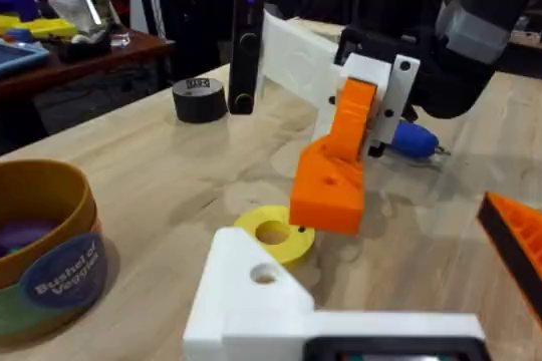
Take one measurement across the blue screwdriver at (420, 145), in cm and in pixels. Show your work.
Physical size ~ 4.2 cm
Edges: (417, 157), (426, 129)
Apparent size = sqrt((426 - 417)**2 + (157 - 129)**2) = 29 px
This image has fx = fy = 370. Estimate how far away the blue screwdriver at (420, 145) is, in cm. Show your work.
Depth = focal length * physical size / apparent size = 370 * 4.2 / 29 = 53.6 cm
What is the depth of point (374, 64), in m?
0.259
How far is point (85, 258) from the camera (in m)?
0.294
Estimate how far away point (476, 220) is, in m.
0.435
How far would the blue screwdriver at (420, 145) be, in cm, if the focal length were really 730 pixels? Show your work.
Depth = focal length * physical size / apparent size = 730 * 4.2 / 29 = 105.7 cm
